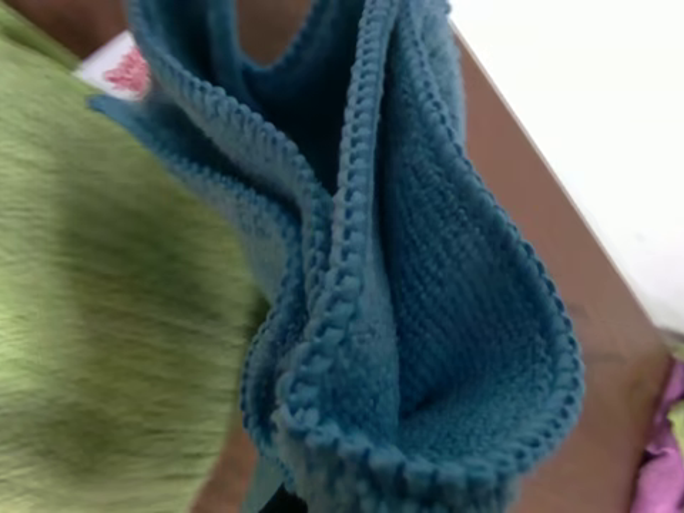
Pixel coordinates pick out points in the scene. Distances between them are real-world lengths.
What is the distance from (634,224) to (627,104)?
0.151 m

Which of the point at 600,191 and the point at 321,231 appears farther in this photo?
the point at 600,191

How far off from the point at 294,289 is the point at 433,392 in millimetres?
29

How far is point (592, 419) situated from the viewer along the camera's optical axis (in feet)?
1.479

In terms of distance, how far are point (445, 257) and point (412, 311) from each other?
0.011 m

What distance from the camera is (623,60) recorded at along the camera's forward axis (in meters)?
0.264

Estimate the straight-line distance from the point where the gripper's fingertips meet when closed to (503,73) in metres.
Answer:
0.280

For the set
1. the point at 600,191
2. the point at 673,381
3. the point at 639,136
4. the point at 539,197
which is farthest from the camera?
the point at 673,381

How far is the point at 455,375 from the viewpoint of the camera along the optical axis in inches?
3.00

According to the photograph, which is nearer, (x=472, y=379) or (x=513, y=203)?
(x=472, y=379)

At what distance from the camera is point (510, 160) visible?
1.059ft

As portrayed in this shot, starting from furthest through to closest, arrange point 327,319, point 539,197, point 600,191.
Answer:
point 600,191
point 539,197
point 327,319

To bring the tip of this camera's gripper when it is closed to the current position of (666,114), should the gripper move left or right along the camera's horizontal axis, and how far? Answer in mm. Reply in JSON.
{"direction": "right", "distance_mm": 206}

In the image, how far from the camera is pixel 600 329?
442 millimetres

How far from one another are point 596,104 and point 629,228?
159 mm

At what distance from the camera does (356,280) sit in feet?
0.204

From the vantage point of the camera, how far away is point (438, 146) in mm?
76

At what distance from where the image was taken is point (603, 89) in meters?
0.287

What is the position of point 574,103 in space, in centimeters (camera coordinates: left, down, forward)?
(-15.8, -10.4, 30.5)

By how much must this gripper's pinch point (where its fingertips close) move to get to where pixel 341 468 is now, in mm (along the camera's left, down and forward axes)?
(3, -10, -43)

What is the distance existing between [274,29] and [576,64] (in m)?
0.189

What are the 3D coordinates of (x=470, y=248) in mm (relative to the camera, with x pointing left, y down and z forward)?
(-21, -1, 74)

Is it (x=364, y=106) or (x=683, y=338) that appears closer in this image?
(x=364, y=106)

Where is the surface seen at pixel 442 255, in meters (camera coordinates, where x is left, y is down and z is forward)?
(-0.017, 0.000, 0.076)

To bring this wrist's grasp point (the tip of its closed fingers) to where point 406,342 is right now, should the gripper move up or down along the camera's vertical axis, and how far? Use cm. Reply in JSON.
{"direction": "up", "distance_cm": 1.9}

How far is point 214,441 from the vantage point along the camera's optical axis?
0.549 ft
